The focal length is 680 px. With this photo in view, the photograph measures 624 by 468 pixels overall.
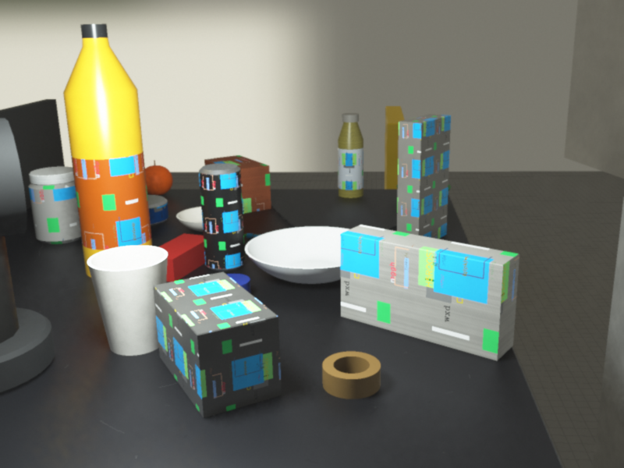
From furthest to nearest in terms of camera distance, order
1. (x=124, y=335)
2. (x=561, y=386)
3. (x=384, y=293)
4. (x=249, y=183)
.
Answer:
1. (x=561, y=386)
2. (x=249, y=183)
3. (x=384, y=293)
4. (x=124, y=335)

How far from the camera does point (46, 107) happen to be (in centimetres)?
129.4

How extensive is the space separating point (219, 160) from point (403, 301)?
622mm

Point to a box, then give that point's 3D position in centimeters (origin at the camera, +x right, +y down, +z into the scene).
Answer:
(218, 342), at (-7.5, 8.7, 54.7)

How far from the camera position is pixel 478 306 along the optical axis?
0.639 m

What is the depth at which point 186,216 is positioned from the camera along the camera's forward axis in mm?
1098

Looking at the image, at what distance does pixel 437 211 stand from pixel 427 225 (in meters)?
0.033

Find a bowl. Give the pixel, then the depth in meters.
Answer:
(299,253), 0.927 meters

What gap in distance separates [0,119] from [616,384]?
1188mm

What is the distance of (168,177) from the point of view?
128.5cm

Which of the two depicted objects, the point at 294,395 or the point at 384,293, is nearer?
the point at 294,395

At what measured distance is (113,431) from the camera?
0.543 m

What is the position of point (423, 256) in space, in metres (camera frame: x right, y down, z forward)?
(0.108, 0.021, 0.662)

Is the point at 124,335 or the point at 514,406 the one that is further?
the point at 124,335

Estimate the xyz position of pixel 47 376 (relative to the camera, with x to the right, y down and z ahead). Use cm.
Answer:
(-24.4, 13.1, 63.3)

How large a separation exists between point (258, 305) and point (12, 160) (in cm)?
24.1

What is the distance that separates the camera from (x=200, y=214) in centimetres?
111.8

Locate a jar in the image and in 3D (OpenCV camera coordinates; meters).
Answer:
(54, 205), at (-0.375, -0.042, 0.999)

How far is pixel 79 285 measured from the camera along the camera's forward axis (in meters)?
0.853

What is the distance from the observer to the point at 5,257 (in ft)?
2.053
